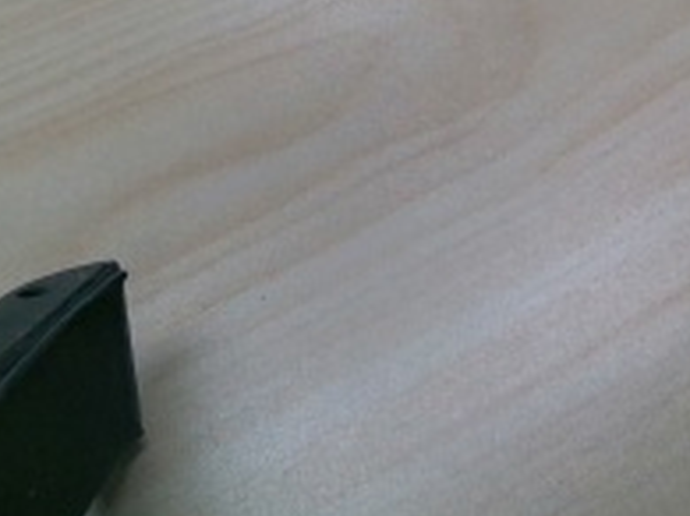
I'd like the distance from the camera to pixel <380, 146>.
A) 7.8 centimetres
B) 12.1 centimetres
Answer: B)
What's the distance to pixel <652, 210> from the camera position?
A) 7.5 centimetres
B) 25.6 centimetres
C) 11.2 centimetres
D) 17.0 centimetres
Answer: C)
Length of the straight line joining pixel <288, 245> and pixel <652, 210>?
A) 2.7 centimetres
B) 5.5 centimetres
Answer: B)
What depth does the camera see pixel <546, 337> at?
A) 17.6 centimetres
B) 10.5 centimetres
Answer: B)
